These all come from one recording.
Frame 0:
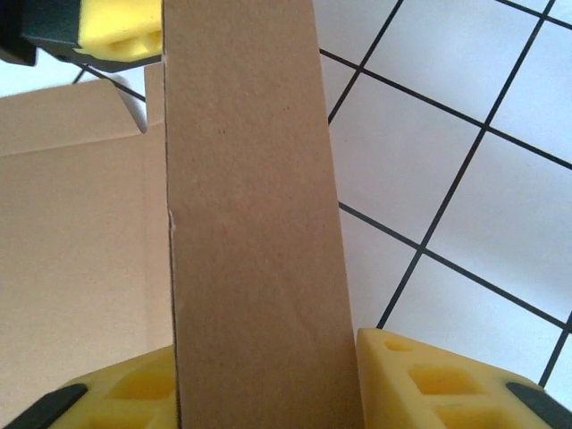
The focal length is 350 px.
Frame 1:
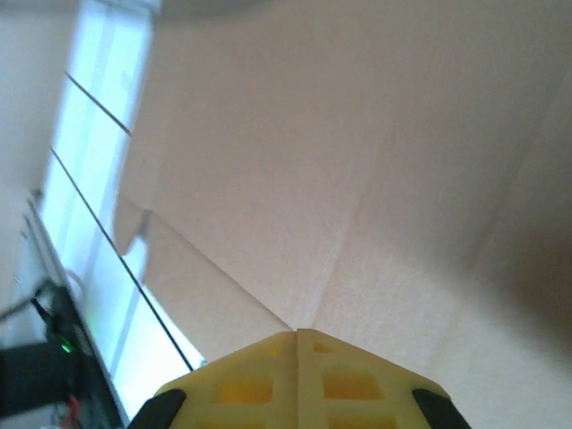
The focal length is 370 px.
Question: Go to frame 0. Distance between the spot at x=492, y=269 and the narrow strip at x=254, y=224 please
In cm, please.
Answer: roughly 21.0 cm

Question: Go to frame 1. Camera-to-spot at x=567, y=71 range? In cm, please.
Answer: About 10.9 cm.

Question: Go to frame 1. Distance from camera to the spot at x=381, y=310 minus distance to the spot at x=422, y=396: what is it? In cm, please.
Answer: 8.6 cm farther.

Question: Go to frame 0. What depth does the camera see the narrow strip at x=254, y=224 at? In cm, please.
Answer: 7.9 cm, roughly.

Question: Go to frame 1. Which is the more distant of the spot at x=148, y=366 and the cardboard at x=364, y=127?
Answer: The spot at x=148, y=366 is more distant.

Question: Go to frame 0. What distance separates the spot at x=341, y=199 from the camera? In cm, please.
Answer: That's 24.8 cm.

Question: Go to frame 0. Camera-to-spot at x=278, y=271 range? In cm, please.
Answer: Looks like 7.9 cm.

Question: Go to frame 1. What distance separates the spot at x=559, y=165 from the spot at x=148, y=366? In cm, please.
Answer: Estimated: 28.2 cm.

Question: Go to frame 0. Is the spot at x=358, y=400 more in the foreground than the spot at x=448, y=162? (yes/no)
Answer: yes

